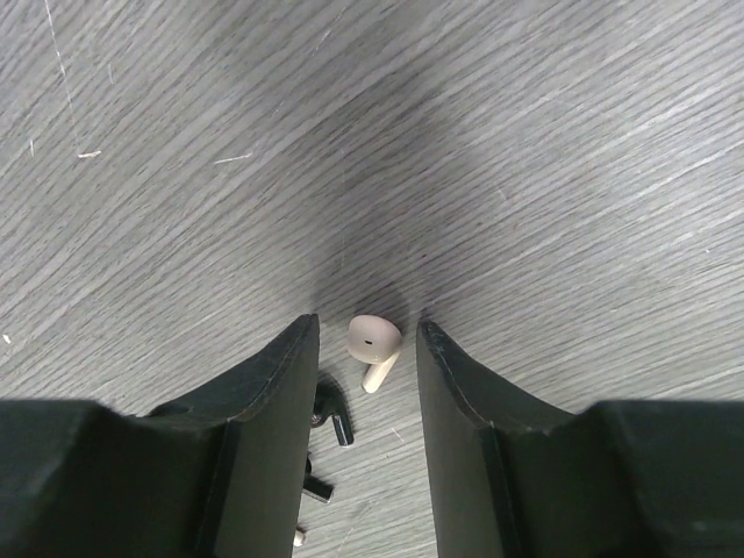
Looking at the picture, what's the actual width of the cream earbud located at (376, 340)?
Just about 1.6 centimeters.
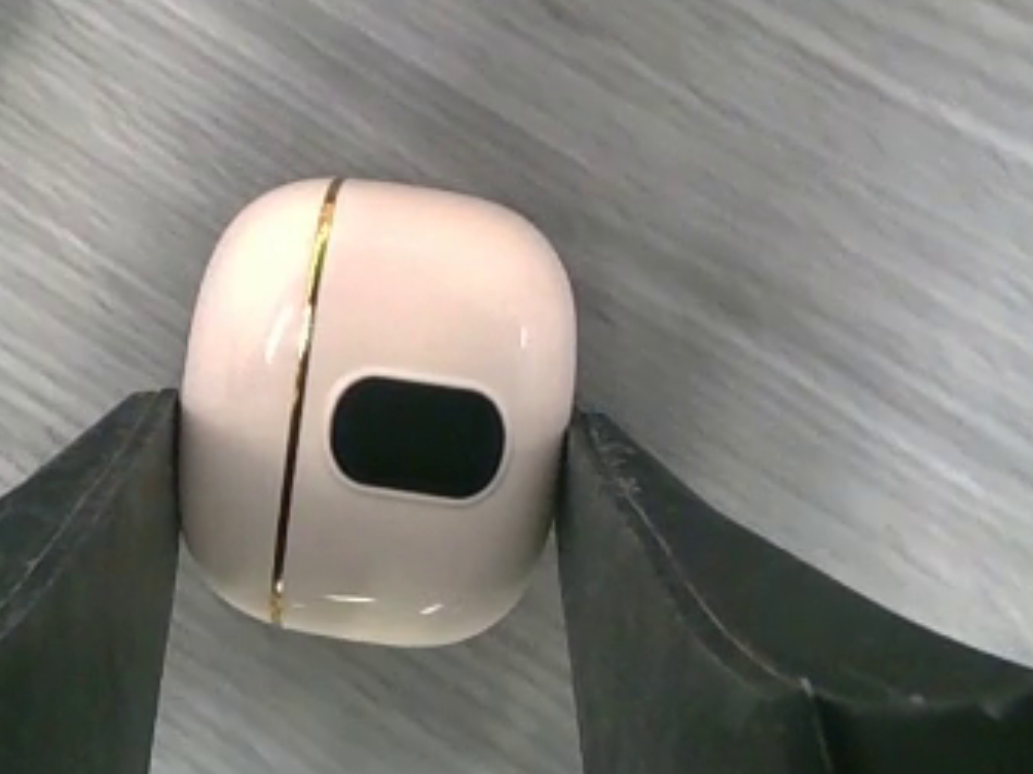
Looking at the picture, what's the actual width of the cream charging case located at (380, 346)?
Just about 4.3 centimeters.
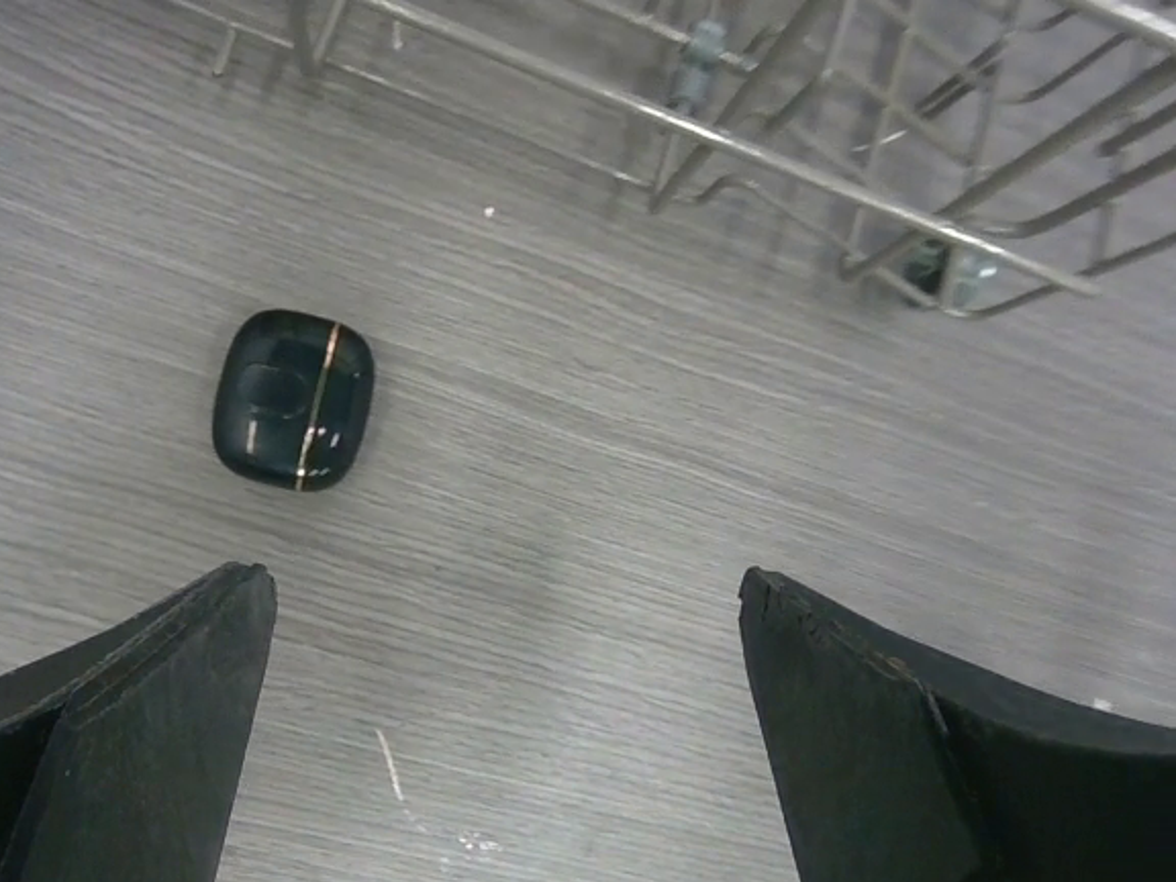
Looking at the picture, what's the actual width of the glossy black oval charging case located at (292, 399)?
Just about 4.2 centimeters.
